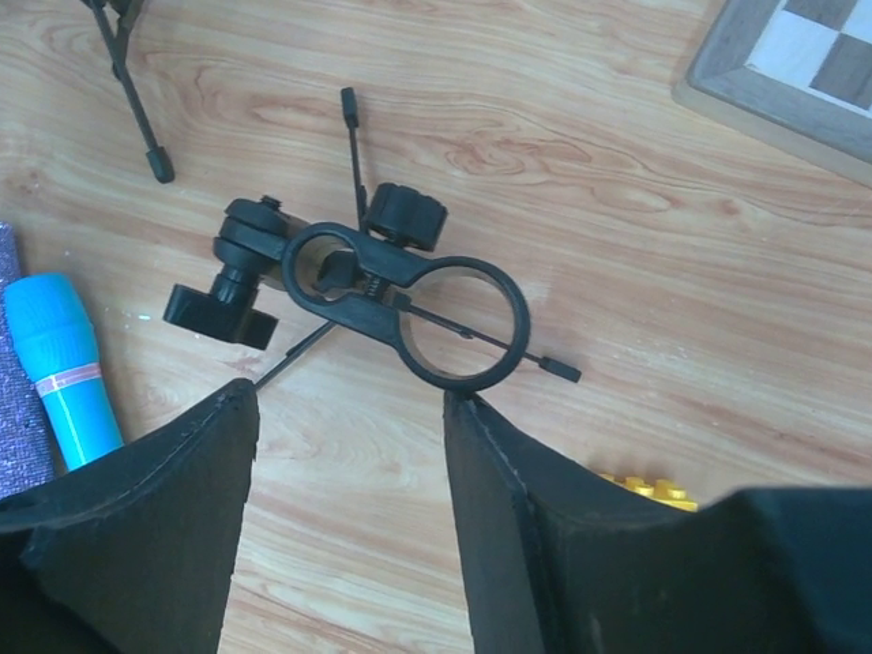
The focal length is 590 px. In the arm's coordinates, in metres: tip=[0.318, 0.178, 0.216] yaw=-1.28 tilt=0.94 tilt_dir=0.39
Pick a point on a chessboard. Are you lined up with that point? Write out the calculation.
Chessboard: at (824, 74)
Where the gripper would land if lowered vertically: (411, 372)
Gap right in the image ≈ 0.216 m
Gap up in the image ≈ 0.151 m
Image right, in the arm's axes = (cos(yaw), sin(yaw)) = (cos(-1.28), sin(-1.28)) = (0.287, -0.958)
Image up, in the arm's axes = (-sin(yaw), cos(yaw)) = (0.958, 0.287)
Move = gap right · image right + gap up · image up = 0.216 · (0.287, -0.958) + 0.151 · (0.958, 0.287) = (0.207, -0.164) m
Goal = tip + move = (0.318, 0.178) + (0.207, -0.164) = (0.525, 0.014) m
Distance to move = √(0.207² + (-0.164)²) = 0.264 m
Lined up (within 0.02 m)? 0.264 ≥ 0.02, so no
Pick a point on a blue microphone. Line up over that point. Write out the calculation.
Blue microphone: at (51, 327)
Where the gripper would land if lowered vertically: (411, 372)
Gap right in the image ≈ -0.208 m
Gap up in the image ≈ 0.028 m
Image right, in the arm's axes = (cos(yaw), sin(yaw)) = (cos(-1.28), sin(-1.28)) = (0.287, -0.958)
Image up, in the arm's axes = (-sin(yaw), cos(yaw)) = (0.958, 0.287)
Move = gap right · image right + gap up · image up = -0.208 · (0.287, -0.958) + 0.028 · (0.958, 0.287) = (-0.033, 0.207) m
Goal = tip + move = (0.318, 0.178) + (-0.033, 0.207) = (0.285, 0.385) m
Distance to move = √((-0.033)² + 0.207²) = 0.210 m
Lined up already (within 0.02 m)? 0.210 ≥ 0.02, so no
